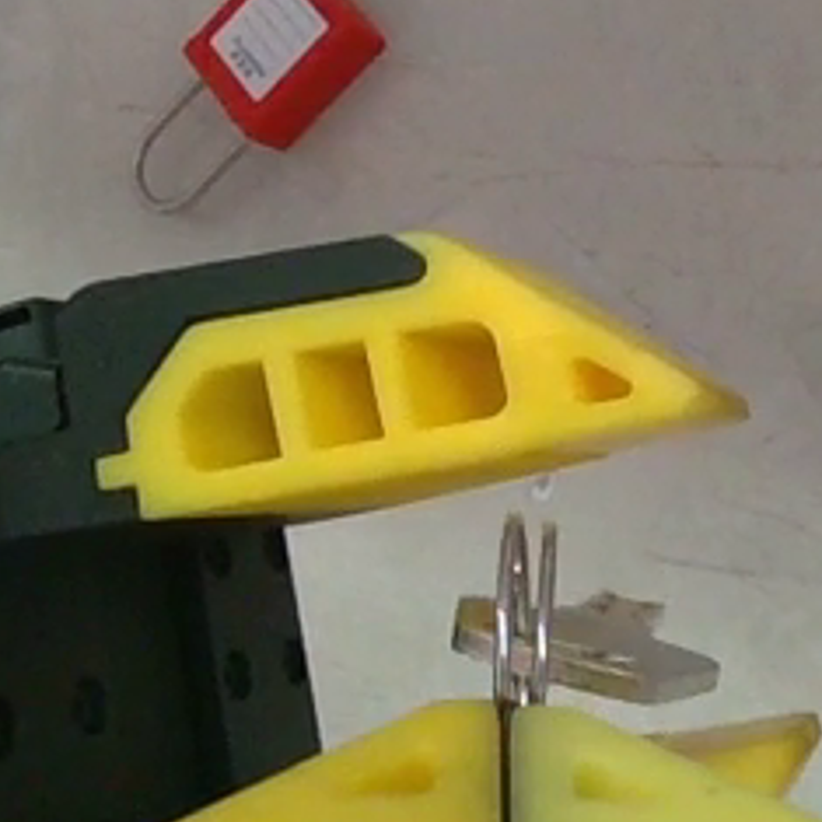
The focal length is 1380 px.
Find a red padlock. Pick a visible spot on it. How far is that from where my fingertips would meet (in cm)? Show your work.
Where the fingertips would meet: at (502, 782), depth: about 9.3 cm
Red padlock: at (292, 40), depth: about 38.3 cm
Ahead = object depth - fingertip depth = 38.3 - 9.3 = 29.0 cm
Right of the fingertips: about -5.4 cm
Down from the fingertips: about -9.7 cm
Distance = sqrt(ahead^2 + right^2 + down^2) = sqrt(29.0^2 + (-5.4)^2 + (-9.7)^2) = 31.1 cm
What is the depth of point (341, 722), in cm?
36.5
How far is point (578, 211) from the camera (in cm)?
36.0
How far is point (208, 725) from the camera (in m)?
0.173
